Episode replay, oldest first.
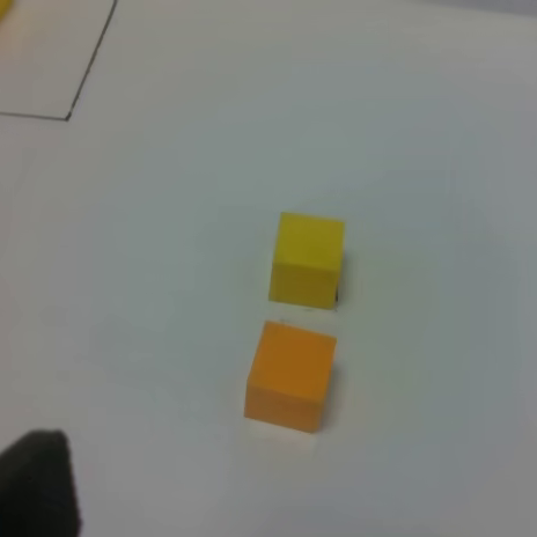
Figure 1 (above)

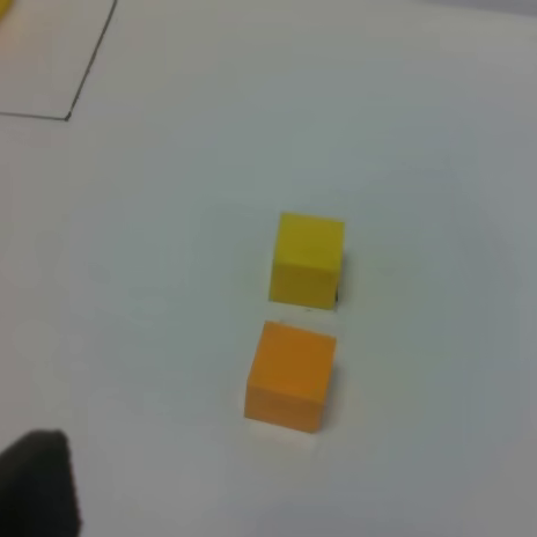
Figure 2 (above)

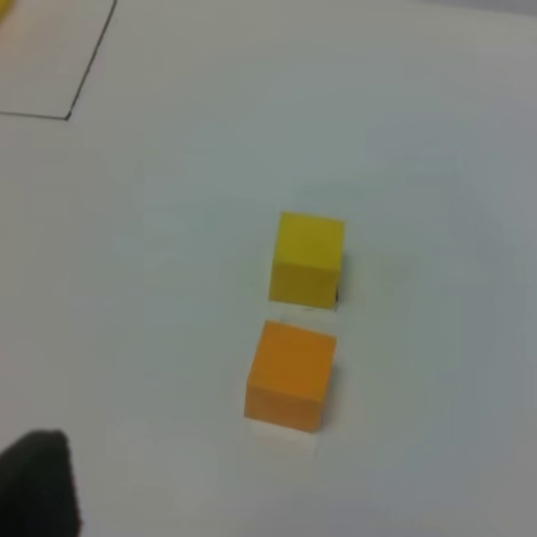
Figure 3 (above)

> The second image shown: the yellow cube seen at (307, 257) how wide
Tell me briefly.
I'd estimate 4 centimeters.
